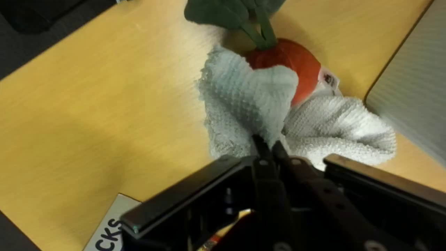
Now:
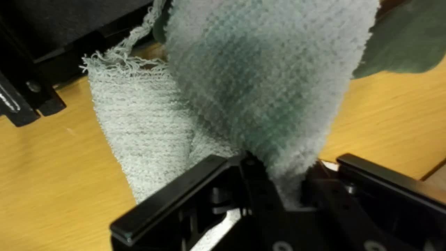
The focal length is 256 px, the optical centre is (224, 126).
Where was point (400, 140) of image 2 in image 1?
[376, 17]
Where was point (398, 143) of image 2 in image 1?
[374, 20]
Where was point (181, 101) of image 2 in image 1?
out of view
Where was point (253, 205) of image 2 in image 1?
on the gripper
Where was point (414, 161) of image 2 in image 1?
[391, 36]
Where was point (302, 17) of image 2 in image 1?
out of view
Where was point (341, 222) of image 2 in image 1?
on the gripper
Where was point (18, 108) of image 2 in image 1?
out of view
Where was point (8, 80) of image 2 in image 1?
out of view
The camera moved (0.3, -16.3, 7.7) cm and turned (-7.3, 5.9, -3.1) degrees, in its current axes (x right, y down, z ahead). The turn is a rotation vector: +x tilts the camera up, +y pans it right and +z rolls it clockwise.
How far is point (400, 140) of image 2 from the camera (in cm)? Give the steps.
In image 1: (376, 17)
Lens distortion: small
Corrected for the turn = (376, 17) rotated by (7.3, -5.9, 3.1) degrees = (357, -8)
Parallax in y = -8 - 140 = -148 px
Pixels from centre = -8 - 126 = -134 px
Depth = (focal length * move down - pixels from centre * move ahead) / parallax = (256 * (-16.3) - (-134) * 7.7) / (-148) = (-4172.8 - (-1031.8)) / (-148) = -3141 / (-148) = 21.2 cm
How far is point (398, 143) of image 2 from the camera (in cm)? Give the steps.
In image 1: (374, 20)
Lens distortion: small
Corrected for the turn = (374, 20) rotated by (7.3, -5.9, 3.1) degrees = (354, -5)
Parallax in y = -5 - 143 = -148 px
Pixels from centre = -5 - 126 = -131 px
Depth = (focal length * move down - pixels from centre * move ahead) / parallax = (256 * (-16.3) - (-131) * 7.7) / (-148) = (-4172.8 - (-1008.7)) / (-148) = -3164.1 / (-148) = 21.4 cm
